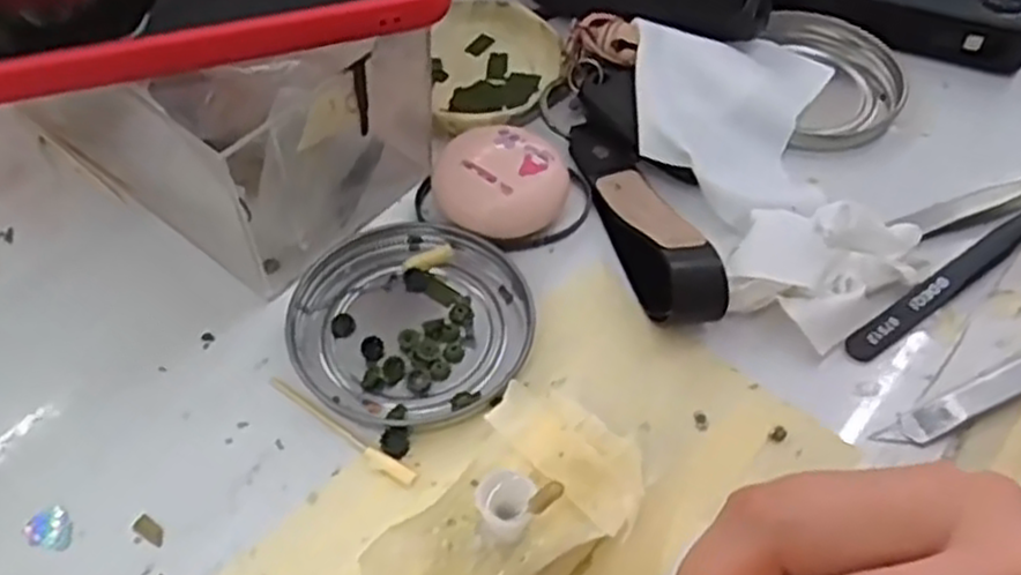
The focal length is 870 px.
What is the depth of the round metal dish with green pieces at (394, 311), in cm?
29.4
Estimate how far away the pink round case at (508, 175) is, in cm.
32.0
